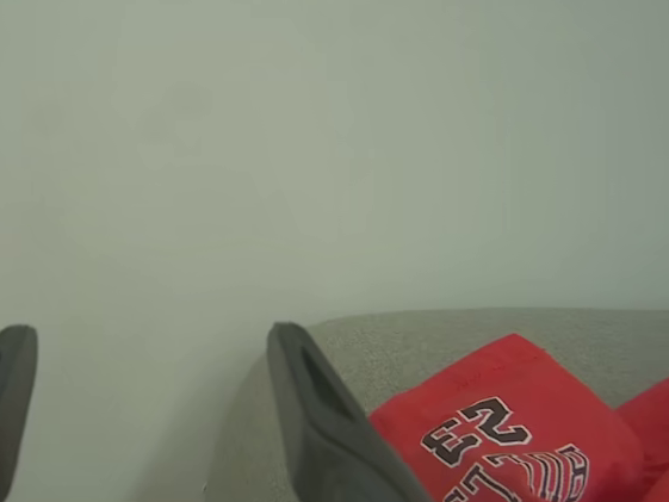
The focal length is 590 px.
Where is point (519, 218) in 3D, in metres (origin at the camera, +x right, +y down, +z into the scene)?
(0.132, -0.021, 0.492)

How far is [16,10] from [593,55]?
0.374 metres

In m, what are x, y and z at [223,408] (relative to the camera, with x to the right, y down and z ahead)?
(-0.096, 0.140, 0.512)

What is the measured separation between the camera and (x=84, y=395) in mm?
473

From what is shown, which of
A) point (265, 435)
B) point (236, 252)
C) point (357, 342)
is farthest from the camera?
point (236, 252)

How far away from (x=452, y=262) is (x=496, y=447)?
28.2 centimetres

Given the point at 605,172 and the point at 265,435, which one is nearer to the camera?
the point at 265,435

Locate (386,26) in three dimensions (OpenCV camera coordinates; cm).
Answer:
(2.9, -14.0, 41.2)

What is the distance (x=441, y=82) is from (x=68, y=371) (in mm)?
358

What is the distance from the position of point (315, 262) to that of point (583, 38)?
8.79 inches

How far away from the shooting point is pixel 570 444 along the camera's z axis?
22.4cm

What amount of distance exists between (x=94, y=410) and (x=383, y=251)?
282mm

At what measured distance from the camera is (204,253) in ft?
1.463

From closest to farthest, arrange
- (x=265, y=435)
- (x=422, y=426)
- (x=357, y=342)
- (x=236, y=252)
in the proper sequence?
1. (x=422, y=426)
2. (x=265, y=435)
3. (x=357, y=342)
4. (x=236, y=252)

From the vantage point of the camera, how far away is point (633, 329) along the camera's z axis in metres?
0.450

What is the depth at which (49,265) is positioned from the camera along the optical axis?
0.419 metres

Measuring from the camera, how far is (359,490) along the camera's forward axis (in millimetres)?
76

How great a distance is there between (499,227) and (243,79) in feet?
0.729

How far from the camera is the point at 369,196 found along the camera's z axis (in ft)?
1.499

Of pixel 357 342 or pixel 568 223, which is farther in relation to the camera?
pixel 568 223

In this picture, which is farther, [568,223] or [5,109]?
[568,223]

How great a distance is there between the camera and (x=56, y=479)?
506 mm

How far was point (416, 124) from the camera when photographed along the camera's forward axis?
1.454 feet
